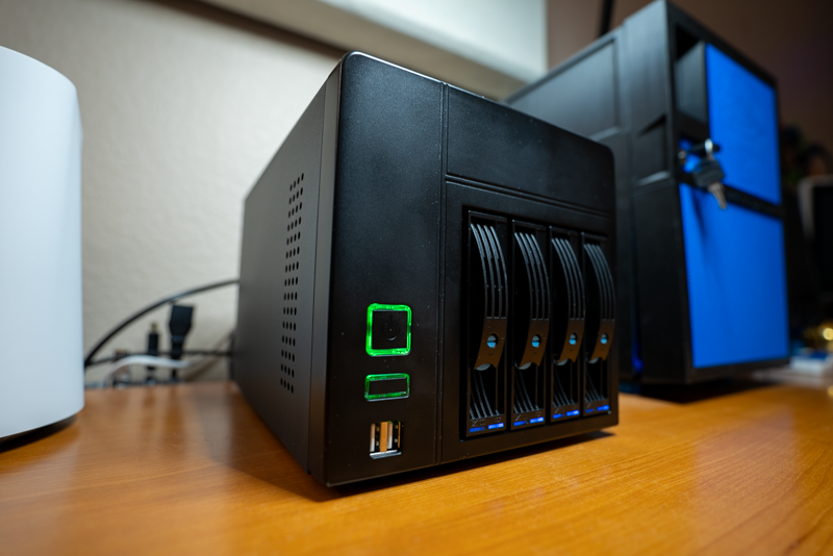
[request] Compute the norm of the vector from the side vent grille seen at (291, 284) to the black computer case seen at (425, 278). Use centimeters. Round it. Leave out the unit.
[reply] 8
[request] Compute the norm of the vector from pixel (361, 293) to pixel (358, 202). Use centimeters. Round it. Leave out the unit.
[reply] 4
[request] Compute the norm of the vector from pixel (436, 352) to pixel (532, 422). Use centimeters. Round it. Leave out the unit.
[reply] 7
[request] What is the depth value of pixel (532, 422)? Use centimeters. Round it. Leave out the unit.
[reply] 27
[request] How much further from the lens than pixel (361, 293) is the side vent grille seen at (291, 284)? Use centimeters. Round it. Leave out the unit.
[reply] 5
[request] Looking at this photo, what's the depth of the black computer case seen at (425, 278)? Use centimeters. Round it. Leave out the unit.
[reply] 24
